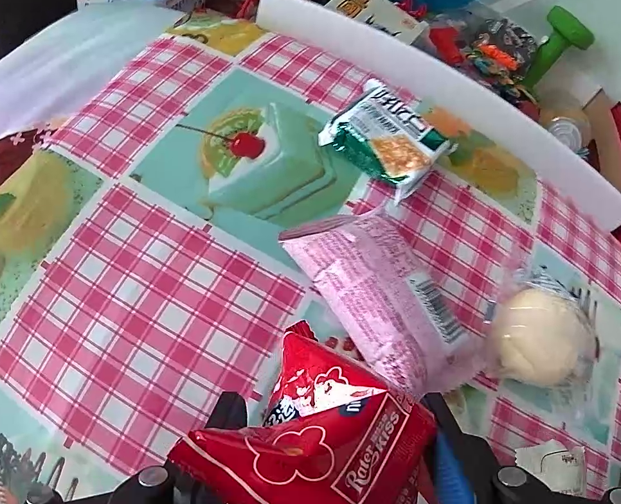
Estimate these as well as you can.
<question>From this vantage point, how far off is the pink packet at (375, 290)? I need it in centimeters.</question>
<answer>17.3</answer>
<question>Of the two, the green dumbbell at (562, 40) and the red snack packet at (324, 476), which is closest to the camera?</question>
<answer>red snack packet</answer>
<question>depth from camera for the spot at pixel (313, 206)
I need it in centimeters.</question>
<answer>22.7</answer>
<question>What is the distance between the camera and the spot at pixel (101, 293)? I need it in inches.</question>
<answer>6.9</answer>
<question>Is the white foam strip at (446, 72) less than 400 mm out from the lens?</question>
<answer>Yes.</answer>
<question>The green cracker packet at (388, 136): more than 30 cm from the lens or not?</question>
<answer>No.</answer>
